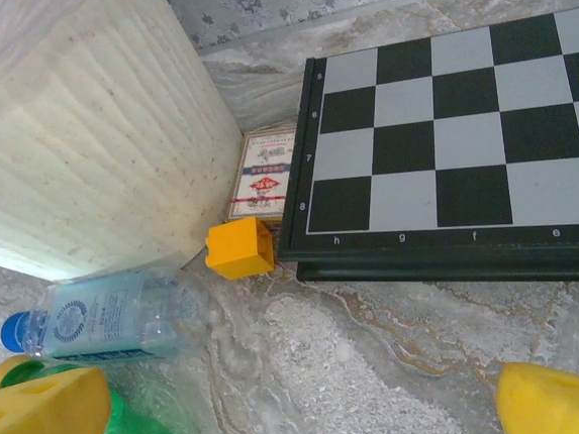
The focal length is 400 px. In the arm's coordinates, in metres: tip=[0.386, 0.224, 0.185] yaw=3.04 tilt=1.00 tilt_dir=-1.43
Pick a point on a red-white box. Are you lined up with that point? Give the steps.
Red-white box: pixel (265, 181)
Spot straight below the gripper: (401, 428)
Error right in the image ≈ -0.079 m
Error up in the image ≈ 0.180 m
Image right, in the arm's axes = (cos(yaw), sin(yaw)) = (cos(3.04), sin(3.04)) = (-0.995, 0.101)
Image up, in the arm's axes = (-sin(yaw), cos(yaw)) = (-0.101, -0.995)
Move = error right × image right + error up × image up = -0.079 × (-0.995, 0.101) + 0.180 × (-0.101, -0.995) = (0.060, -0.187) m
Goal = tip + move = (0.386, 0.224) + (0.060, -0.187) = (0.446, 0.037) m
Length of the move = √(0.060² + (-0.187)²) = 0.196 m
Lined up (within 0.02 m)? 0.196 ≥ 0.02, so no
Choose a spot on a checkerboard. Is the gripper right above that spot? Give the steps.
Checkerboard: pixel (461, 125)
Spot straight below the gripper: (401, 428)
Error right in the image ≈ 0.067 m
Error up in the image ≈ 0.170 m
Image right, in the arm's axes = (cos(yaw), sin(yaw)) = (cos(3.04), sin(3.04)) = (-0.995, 0.101)
Image up, in the arm's axes = (-sin(yaw), cos(yaw)) = (-0.101, -0.995)
Move = error right × image right + error up × image up = 0.067 × (-0.995, 0.101) + 0.170 × (-0.101, -0.995) = (-0.084, -0.162) m
Goal = tip + move = (0.386, 0.224) + (-0.084, -0.162) = (0.302, 0.062) m
Length of the move = √((-0.084)² + (-0.162)²) = 0.182 m
Lined up (within 0.02 m)? 0.182 ≥ 0.02, so no
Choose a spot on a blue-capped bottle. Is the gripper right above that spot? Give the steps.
Blue-capped bottle: pixel (107, 318)
Spot straight below the gripper: (401, 428)
Error right in the image ≈ -0.172 m
Error up in the image ≈ 0.067 m
Image right, in the arm's axes = (cos(yaw), sin(yaw)) = (cos(3.04), sin(3.04)) = (-0.995, 0.101)
Image up, in the arm's axes = (-sin(yaw), cos(yaw)) = (-0.101, -0.995)
Move = error right × image right + error up × image up = -0.172 × (-0.995, 0.101) + 0.067 × (-0.101, -0.995) = (0.164, -0.084) m
Goal = tip + move = (0.386, 0.224) + (0.164, -0.084) = (0.550, 0.140) m
Length of the move = √(0.164² + (-0.084)²) = 0.184 m
Lined up (within 0.02 m)? 0.184 ≥ 0.02, so no
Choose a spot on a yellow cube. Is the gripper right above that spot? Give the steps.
Yellow cube: pixel (239, 246)
Spot straight below the gripper: (401, 428)
Error right in the image ≈ -0.091 m
Error up in the image ≈ 0.117 m
Image right, in the arm's axes = (cos(yaw), sin(yaw)) = (cos(3.04), sin(3.04)) = (-0.995, 0.101)
Image up, in the arm's axes = (-sin(yaw), cos(yaw)) = (-0.101, -0.995)
Move = error right × image right + error up × image up = -0.091 × (-0.995, 0.101) + 0.117 × (-0.101, -0.995) = (0.079, -0.126) m
Goal = tip + move = (0.386, 0.224) + (0.079, -0.126) = (0.465, 0.098) m
Length of the move = √(0.079² + (-0.126)²) = 0.149 m
Lined up (within 0.02 m)? 0.149 ≥ 0.02, so no
